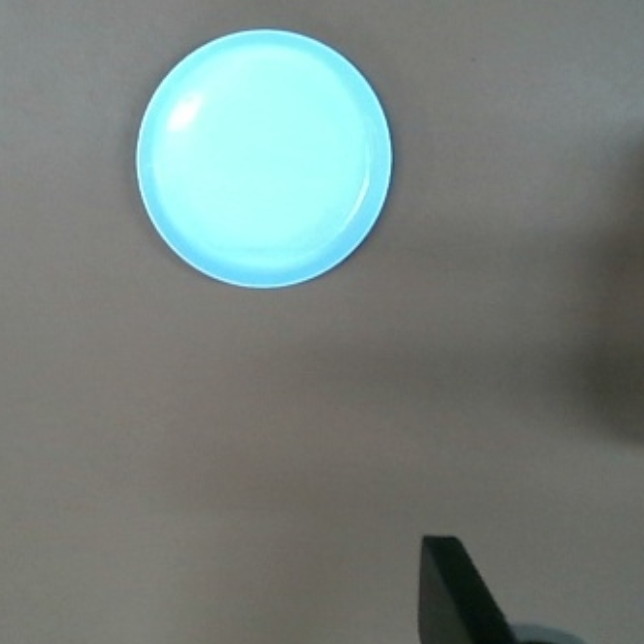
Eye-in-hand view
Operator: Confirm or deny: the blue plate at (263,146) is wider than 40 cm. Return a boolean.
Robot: false
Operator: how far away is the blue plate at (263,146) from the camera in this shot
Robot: ~55.9 cm
